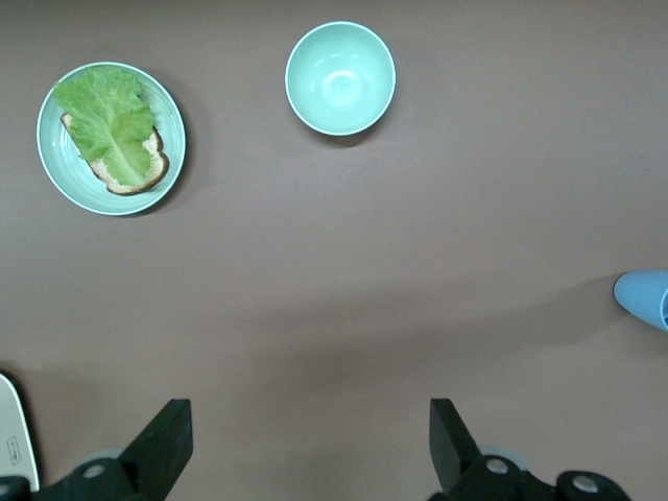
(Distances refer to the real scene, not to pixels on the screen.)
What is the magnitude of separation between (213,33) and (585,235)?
1.877 ft

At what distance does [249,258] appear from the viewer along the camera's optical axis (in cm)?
56.6

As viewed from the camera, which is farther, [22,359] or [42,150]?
[22,359]

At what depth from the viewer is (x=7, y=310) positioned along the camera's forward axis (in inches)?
22.90

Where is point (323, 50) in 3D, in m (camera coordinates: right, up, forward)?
(-0.018, 0.257, 0.506)

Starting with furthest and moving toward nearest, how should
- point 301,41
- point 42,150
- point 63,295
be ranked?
point 63,295, point 42,150, point 301,41

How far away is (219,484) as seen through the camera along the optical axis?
23.83 inches

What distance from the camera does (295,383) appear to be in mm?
585

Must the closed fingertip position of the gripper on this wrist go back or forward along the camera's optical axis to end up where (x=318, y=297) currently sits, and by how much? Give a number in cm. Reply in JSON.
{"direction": "forward", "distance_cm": 40.6}

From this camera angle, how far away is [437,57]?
1.741 ft

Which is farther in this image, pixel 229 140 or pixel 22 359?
pixel 22 359

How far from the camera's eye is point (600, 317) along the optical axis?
565mm

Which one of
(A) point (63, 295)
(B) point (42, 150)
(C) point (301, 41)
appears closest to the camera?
(C) point (301, 41)

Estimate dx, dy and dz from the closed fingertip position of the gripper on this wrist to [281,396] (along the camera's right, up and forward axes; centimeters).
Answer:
(-7.1, -14.3, 42.3)

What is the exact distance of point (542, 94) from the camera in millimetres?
533

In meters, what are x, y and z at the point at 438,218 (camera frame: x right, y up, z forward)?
(0.139, 0.050, 0.554)

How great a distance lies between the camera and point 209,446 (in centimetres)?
59.9

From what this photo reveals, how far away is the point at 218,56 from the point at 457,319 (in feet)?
1.592

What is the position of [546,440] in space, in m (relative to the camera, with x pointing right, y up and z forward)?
(0.306, -0.272, 0.586)

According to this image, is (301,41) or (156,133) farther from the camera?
(156,133)

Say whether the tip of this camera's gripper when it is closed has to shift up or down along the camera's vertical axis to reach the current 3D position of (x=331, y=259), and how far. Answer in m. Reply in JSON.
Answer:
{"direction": "up", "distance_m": 0.056}

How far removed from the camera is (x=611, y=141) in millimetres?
538

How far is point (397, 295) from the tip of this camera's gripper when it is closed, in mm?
414

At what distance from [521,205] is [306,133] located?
0.308 metres

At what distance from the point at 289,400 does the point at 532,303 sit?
373 millimetres

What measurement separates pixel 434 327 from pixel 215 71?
461 mm

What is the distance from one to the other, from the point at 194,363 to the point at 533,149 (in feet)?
1.838
